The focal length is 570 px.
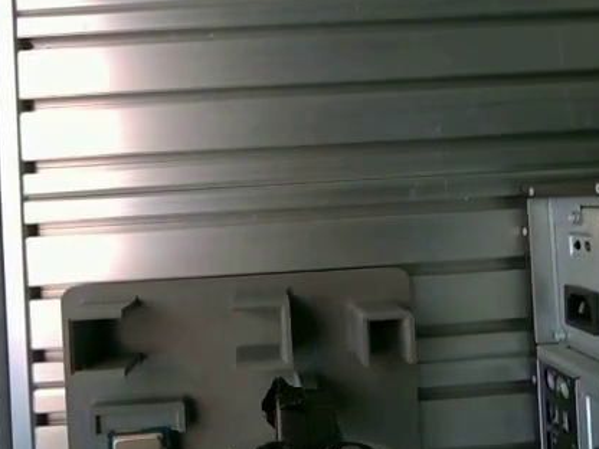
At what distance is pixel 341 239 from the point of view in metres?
0.367

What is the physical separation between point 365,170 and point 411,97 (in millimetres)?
57

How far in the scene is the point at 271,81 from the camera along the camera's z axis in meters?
0.361

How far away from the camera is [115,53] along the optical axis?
0.354m

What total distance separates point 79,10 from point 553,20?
311 mm

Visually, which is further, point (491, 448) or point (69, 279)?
point (491, 448)

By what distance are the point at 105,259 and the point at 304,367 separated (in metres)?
0.142

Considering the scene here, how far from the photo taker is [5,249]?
0.353 metres

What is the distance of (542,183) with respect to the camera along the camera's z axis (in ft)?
1.236

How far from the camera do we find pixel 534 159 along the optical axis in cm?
37.6

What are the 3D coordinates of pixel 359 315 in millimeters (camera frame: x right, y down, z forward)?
(34, 52, 334)

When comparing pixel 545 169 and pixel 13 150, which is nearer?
pixel 13 150

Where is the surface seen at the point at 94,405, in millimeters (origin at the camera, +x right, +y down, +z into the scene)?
(-126, 110, 348)

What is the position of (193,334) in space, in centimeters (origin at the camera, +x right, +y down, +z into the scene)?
(-6.6, 6.8, 35.6)

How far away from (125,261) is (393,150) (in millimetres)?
185

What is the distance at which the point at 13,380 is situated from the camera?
14.00 inches

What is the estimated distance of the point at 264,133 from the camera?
0.362 metres

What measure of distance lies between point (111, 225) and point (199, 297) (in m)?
0.072

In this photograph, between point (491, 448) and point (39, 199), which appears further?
point (491, 448)

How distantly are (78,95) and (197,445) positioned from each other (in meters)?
0.233

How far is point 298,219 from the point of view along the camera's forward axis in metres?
0.366
